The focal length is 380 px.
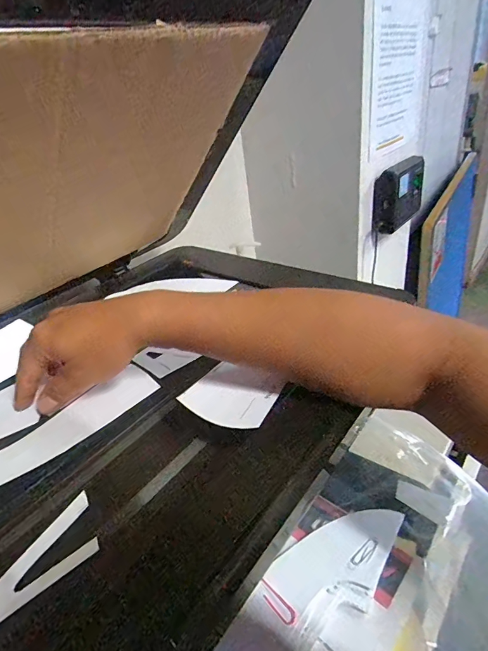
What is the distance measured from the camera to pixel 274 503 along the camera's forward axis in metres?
0.322

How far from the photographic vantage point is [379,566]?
31.6cm

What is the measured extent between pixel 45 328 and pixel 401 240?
0.831 meters

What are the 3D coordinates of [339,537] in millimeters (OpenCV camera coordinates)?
(86, 192, 341)

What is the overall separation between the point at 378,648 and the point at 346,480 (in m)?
0.140

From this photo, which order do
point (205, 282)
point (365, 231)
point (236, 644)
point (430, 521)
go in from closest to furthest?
1. point (236, 644)
2. point (430, 521)
3. point (205, 282)
4. point (365, 231)

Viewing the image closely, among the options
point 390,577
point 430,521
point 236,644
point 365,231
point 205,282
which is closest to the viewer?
point 236,644

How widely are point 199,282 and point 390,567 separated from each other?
14.38 inches

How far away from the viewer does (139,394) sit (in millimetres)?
313

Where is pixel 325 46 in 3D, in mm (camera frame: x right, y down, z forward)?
(126, -431, 583)

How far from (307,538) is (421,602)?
98 millimetres

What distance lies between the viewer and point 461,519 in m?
0.348

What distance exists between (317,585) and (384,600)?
0.052m

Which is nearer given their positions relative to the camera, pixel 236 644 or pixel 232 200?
pixel 236 644

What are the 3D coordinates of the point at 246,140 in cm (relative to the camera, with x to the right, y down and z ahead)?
(0.4, -37.1, 75.8)

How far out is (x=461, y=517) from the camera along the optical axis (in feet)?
1.143

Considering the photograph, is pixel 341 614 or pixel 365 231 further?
pixel 365 231

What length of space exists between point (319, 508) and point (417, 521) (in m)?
0.089

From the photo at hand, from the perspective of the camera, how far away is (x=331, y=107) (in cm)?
62.0

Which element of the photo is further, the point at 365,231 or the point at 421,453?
the point at 365,231

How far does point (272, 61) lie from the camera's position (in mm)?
371

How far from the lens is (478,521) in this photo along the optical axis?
354 millimetres

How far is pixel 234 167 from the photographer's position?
781 mm
